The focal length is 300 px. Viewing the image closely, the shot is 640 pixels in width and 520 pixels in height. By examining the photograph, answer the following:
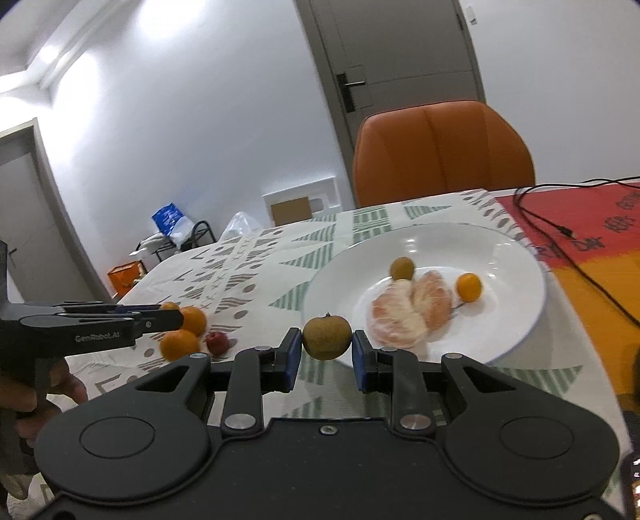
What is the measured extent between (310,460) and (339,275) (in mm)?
253

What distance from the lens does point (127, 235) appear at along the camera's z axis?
2.107 meters

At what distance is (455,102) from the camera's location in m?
0.688

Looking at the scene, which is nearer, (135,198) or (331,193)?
(331,193)

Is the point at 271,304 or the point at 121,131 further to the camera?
the point at 121,131

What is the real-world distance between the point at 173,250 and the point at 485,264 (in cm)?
213.7

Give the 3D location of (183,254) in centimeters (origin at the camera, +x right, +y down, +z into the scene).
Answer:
(-32.2, -2.3, 61.1)

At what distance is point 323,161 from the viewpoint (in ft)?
5.462

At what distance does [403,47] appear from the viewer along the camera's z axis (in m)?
1.264

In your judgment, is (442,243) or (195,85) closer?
(442,243)

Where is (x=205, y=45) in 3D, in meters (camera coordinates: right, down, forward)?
(-0.750, -1.336, 1.345)

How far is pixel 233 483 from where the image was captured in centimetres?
3.9

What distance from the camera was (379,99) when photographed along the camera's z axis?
1439 mm

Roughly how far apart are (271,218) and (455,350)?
1.713 metres

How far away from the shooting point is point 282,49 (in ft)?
4.418

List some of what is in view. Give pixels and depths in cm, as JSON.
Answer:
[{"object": "brown fruit", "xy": [326, 337], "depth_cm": 13.2}]

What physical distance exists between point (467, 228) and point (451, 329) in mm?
118

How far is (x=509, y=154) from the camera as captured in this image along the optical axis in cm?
61.6
